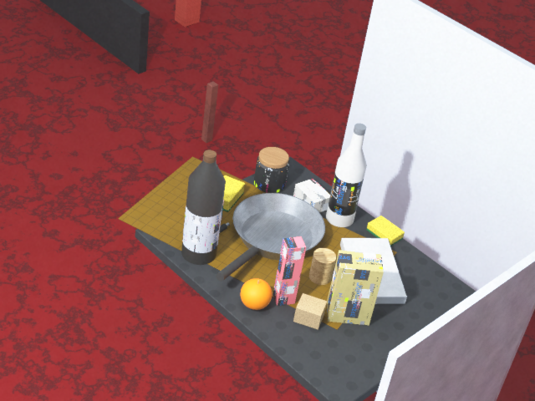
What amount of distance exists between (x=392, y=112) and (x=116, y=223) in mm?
1450

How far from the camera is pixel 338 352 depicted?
7.516ft

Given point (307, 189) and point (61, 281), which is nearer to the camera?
point (307, 189)

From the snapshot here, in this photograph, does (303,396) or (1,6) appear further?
(1,6)

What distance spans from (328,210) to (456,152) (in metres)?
0.401

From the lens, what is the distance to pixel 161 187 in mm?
2673

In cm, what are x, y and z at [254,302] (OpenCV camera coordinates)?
(-3.0, 24.0, 232.1)

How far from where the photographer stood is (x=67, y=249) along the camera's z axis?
12.274 ft

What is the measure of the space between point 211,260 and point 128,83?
7.752 feet

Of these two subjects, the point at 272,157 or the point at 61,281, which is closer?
the point at 272,157

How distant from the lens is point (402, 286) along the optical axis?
2.451 m

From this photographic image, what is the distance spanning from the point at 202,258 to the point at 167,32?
9.332 ft

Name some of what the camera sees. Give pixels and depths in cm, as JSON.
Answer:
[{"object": "box", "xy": [313, 194], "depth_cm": 266.2}, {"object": "sponge", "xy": [385, 230], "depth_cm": 261.5}]

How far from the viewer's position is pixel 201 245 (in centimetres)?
241.5

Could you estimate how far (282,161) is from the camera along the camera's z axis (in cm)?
266.2

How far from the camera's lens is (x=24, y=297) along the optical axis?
352.1 centimetres

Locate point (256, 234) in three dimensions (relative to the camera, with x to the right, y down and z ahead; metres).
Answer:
(-0.029, 0.088, 2.567)

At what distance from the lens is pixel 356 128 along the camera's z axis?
8.112 feet
